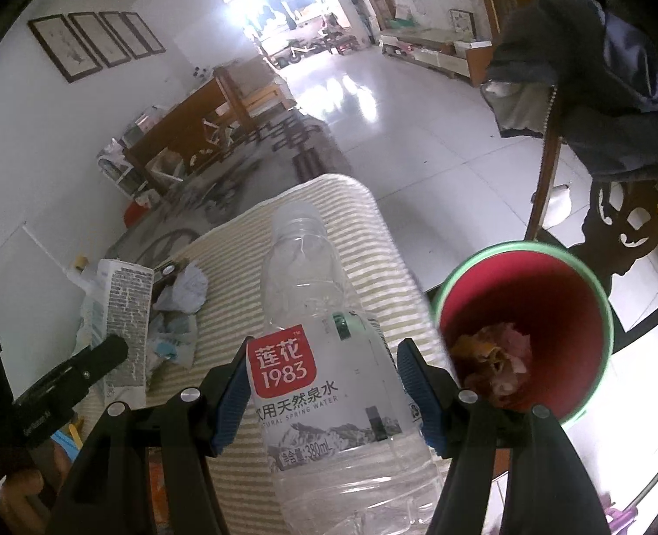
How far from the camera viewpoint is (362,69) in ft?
9.042

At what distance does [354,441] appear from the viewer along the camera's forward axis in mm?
70

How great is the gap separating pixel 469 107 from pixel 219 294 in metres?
2.112

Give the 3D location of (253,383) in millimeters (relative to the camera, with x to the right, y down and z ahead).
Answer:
(-27, 42, 88)

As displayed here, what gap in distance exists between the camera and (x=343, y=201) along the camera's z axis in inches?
13.24

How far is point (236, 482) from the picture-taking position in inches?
7.60

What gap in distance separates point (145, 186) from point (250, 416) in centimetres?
123.0

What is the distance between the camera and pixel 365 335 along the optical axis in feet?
0.296

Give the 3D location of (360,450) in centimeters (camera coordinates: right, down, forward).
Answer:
(1.0, 5.7, 6.9)

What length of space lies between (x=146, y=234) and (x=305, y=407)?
745 millimetres

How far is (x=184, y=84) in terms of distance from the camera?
2.106m

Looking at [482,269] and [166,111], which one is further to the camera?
[166,111]

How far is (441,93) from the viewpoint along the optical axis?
179.7 centimetres

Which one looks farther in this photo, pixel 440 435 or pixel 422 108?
pixel 422 108

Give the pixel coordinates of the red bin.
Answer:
(581, 288)

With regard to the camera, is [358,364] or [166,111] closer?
[358,364]

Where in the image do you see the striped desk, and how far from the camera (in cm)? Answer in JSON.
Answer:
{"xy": [362, 208], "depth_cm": 32.2}

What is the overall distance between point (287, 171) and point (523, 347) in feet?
1.573

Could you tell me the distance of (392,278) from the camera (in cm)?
25.4

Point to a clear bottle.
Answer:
(328, 374)
